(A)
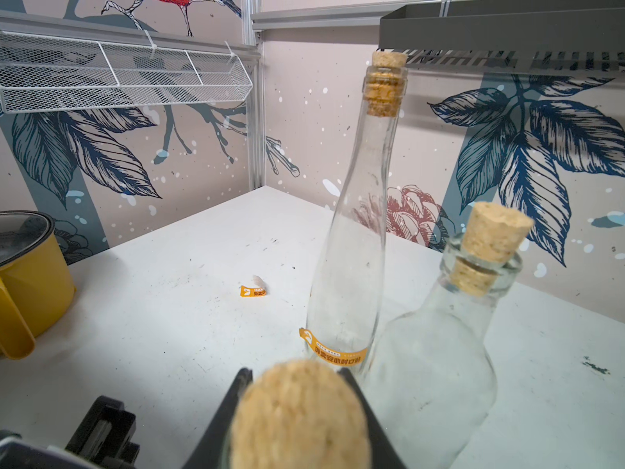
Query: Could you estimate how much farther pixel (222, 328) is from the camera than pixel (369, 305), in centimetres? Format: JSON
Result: {"estimate_cm": 13.9}
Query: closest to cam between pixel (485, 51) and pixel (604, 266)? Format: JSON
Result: {"estimate": "pixel (485, 51)"}
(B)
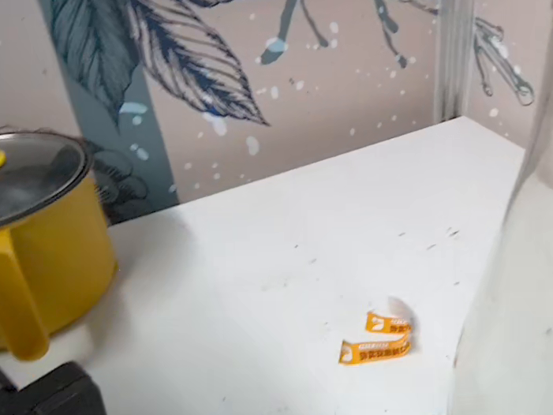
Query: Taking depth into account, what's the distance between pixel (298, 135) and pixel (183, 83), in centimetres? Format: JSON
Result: {"estimate_cm": 17.7}
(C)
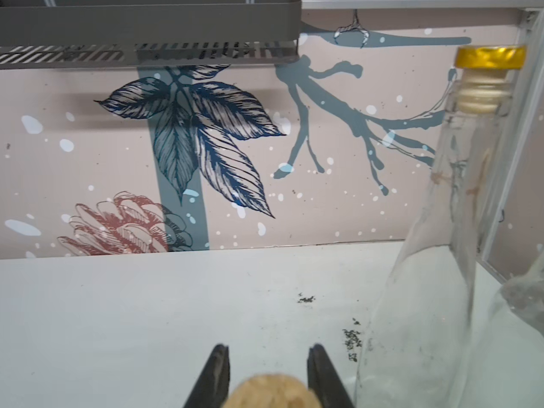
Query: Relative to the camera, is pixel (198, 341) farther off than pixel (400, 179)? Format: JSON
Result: {"estimate": false}
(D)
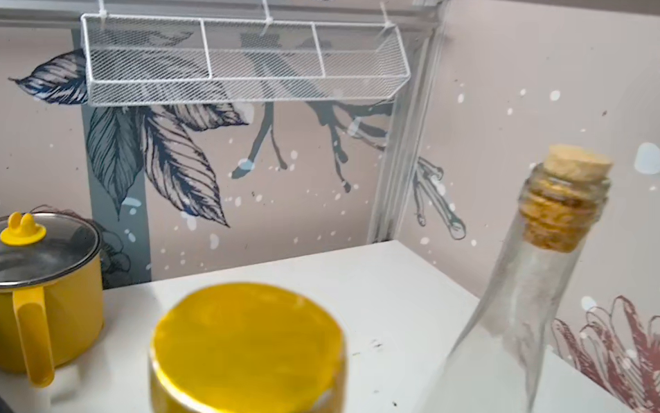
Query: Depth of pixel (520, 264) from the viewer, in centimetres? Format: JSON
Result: {"estimate_cm": 22.5}
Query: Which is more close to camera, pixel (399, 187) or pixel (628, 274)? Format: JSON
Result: {"estimate": "pixel (628, 274)"}
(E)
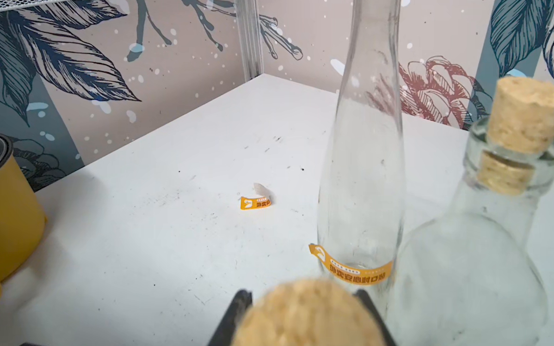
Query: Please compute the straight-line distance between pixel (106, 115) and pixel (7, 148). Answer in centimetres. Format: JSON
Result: {"estimate_cm": 24.6}
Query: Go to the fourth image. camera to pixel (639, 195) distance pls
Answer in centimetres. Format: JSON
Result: {"estimate_cm": 63.5}
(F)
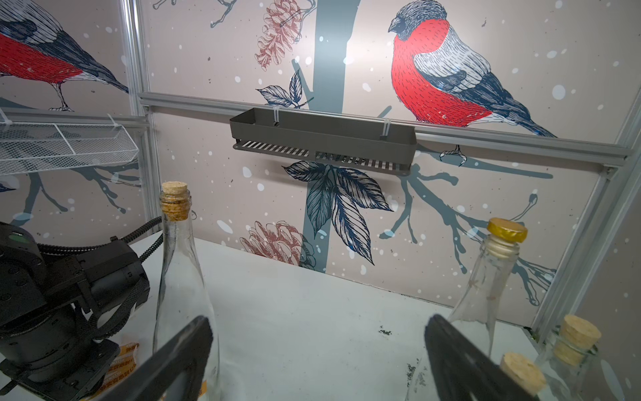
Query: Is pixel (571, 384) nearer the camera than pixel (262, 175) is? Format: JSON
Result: {"estimate": true}
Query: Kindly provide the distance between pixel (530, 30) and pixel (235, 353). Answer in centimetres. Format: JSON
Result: {"estimate_cm": 82.9}
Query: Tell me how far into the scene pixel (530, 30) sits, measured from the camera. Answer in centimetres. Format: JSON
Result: {"estimate_cm": 45.2}
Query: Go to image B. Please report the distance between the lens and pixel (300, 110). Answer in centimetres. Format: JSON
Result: {"estimate_cm": 78.9}
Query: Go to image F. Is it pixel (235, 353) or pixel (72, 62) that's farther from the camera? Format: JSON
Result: {"estimate": "pixel (72, 62)"}
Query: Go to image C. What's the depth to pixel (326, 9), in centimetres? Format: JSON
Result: {"estimate_cm": 41.7}
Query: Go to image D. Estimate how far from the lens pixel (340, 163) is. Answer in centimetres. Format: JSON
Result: {"estimate_cm": 87.0}
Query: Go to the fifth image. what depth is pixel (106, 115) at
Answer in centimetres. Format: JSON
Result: {"estimate_cm": 63.6}
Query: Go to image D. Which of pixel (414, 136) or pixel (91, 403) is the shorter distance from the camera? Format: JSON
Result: {"estimate": "pixel (91, 403)"}
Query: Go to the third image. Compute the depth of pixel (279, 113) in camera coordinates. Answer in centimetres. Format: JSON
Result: {"estimate_cm": 52.5}
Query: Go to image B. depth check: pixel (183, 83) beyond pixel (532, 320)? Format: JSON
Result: {"estimate": true}
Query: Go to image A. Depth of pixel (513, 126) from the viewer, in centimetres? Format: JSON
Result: {"estimate_cm": 49.9}
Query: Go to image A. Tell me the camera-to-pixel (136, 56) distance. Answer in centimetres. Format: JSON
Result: {"estimate_cm": 46.7}
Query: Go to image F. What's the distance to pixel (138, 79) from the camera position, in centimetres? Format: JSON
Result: {"estimate_cm": 67.7}
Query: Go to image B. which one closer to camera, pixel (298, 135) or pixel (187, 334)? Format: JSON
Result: {"estimate": "pixel (187, 334)"}
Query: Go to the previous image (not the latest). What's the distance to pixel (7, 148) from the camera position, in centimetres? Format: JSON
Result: {"estimate_cm": 40.3}
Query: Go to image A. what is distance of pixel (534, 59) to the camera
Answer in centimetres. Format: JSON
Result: {"estimate_cm": 33.5}
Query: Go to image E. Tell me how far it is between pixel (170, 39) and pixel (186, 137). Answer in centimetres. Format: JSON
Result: {"estimate_cm": 22.5}
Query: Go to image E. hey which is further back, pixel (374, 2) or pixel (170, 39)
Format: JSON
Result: {"estimate": "pixel (170, 39)"}
